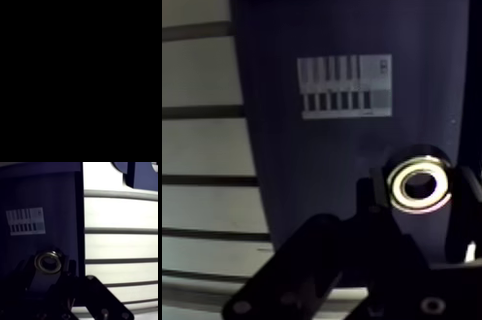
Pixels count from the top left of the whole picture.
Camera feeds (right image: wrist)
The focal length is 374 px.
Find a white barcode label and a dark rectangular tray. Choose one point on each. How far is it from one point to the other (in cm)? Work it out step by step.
White barcode label: at (344, 85), depth ≈ 20.0 cm
Dark rectangular tray: at (333, 27), depth ≈ 18.5 cm
Gap across the image ≈ 2.9 cm
Depth gap = 20.0 − 18.5 = 1.5 cm
Straight-line distance = √(gap across the image² + depth gap²) = √(2.9² + 1.5²) = 3.3 cm
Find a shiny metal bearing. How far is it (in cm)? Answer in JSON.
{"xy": [421, 183], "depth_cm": 18.2}
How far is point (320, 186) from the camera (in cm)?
23.1
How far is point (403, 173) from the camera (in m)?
0.171
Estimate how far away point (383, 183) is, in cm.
16.0
